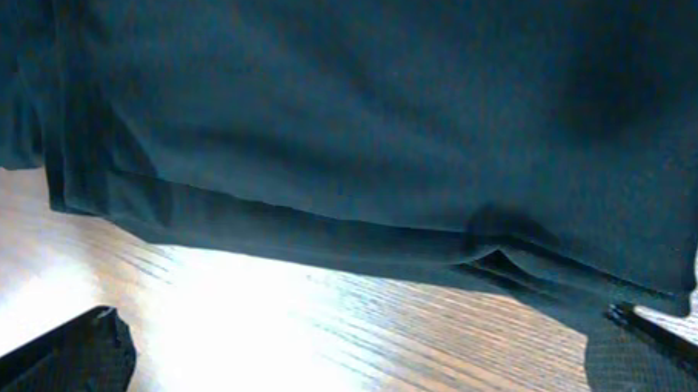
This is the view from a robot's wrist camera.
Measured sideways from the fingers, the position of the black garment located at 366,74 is 0.3 centimetres right.
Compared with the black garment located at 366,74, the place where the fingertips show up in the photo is lower.
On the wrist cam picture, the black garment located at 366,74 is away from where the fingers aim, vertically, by 2.3 centimetres up.
